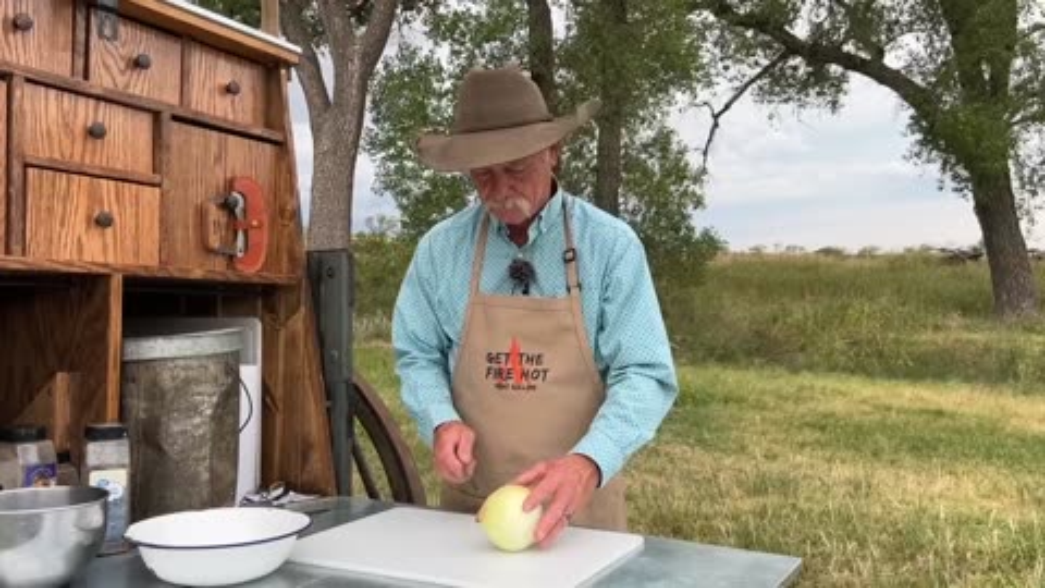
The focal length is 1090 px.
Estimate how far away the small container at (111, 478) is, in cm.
154.3
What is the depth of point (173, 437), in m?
1.717
